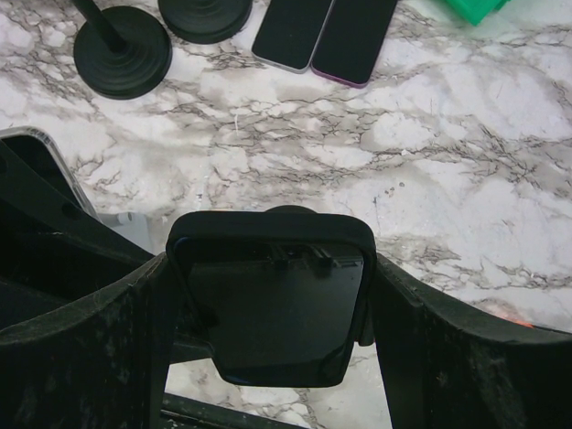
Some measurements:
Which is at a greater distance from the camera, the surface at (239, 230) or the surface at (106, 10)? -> The surface at (106, 10).
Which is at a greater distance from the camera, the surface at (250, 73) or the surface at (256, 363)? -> The surface at (250, 73).
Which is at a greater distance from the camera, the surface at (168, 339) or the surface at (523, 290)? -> The surface at (523, 290).
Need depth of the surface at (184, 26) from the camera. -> 16.3 inches.
